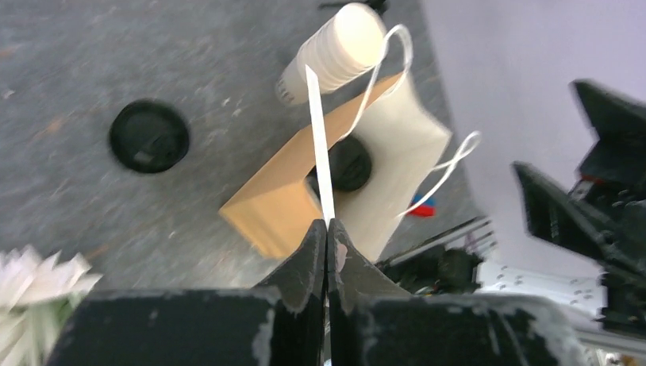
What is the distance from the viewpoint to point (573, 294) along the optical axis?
0.56 m

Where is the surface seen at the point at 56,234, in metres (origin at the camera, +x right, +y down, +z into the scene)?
(-0.328, 0.064, 0.427)

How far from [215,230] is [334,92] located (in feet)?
1.18

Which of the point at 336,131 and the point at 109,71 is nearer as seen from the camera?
the point at 336,131

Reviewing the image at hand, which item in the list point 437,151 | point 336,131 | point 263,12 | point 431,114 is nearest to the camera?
point 336,131

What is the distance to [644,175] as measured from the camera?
271mm

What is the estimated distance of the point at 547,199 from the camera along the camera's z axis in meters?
0.27

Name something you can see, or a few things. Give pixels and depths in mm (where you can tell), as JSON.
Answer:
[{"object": "brown paper bag", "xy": [267, 205], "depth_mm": 404}, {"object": "paper-wrapped straw", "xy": [319, 141]}]

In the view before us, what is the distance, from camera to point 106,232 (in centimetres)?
45.5

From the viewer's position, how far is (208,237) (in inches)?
20.58

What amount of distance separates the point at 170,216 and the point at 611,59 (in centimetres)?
85.0

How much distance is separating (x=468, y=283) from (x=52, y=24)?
2.459 ft

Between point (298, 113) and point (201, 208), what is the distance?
0.25 m

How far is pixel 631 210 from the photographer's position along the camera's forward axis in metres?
0.26

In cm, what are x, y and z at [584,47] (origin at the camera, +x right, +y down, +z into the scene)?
(53.4, -27.7, 67.9)

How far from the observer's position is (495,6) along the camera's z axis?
0.80 m

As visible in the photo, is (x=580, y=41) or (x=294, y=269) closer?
(x=294, y=269)

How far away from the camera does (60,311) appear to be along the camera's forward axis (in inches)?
12.38
